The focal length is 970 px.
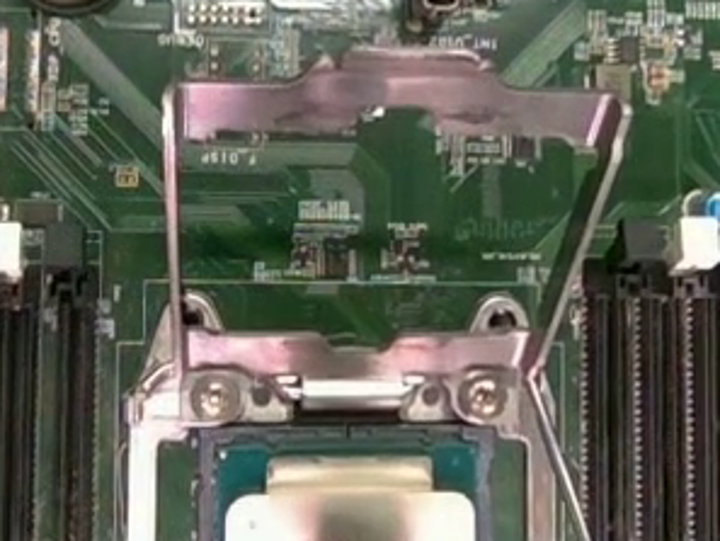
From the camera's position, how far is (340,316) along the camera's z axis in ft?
0.57

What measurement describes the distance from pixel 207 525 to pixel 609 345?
0.08m

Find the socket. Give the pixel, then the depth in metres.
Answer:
(236,389), 0.166 metres

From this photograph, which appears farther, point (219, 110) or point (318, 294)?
point (318, 294)

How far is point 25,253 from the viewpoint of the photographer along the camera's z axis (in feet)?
0.50

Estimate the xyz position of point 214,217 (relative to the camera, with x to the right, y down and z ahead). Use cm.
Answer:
(-2.6, -1.0, 17.0)

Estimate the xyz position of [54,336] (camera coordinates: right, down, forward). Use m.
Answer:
(-0.052, 0.011, 0.164)

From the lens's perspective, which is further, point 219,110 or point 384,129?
point 384,129

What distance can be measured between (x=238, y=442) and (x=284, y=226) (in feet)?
0.13

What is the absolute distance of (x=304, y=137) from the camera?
0.565 ft

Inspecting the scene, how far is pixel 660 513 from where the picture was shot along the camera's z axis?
0.587 ft

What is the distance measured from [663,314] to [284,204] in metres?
0.07

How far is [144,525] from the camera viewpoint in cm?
16.7

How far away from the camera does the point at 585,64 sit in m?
0.18

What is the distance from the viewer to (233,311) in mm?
171

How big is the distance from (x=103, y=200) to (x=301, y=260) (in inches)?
1.45

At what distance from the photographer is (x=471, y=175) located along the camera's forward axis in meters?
0.18

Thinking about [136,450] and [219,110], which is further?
[136,450]
